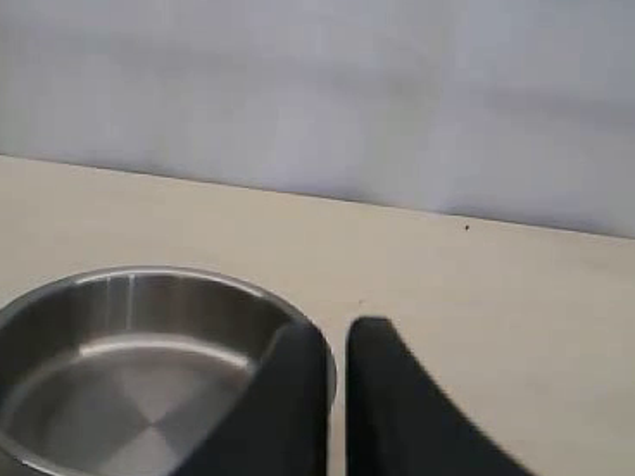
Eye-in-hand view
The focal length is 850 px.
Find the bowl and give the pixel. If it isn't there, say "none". x=133, y=383
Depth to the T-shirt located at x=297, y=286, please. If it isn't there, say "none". none
